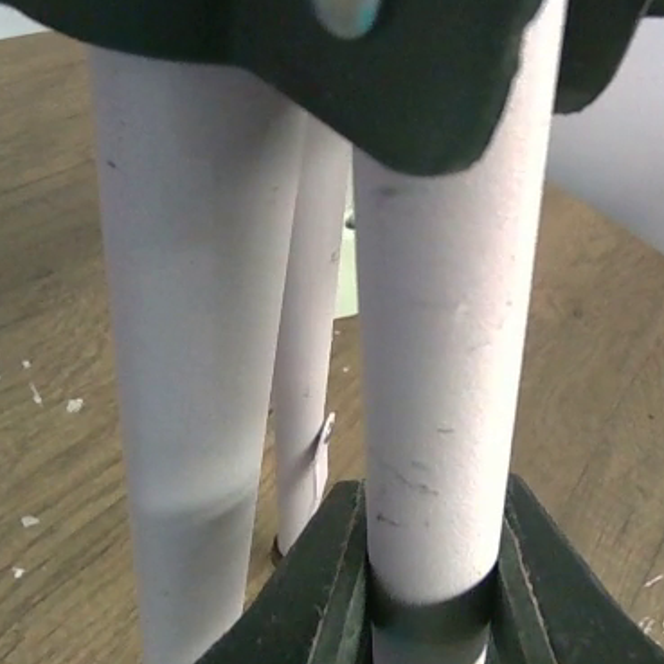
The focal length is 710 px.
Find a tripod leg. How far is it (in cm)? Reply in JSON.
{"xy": [443, 242], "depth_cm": 4.9}
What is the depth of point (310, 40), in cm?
4.5
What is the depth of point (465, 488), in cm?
6.2
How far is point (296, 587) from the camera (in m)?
0.063
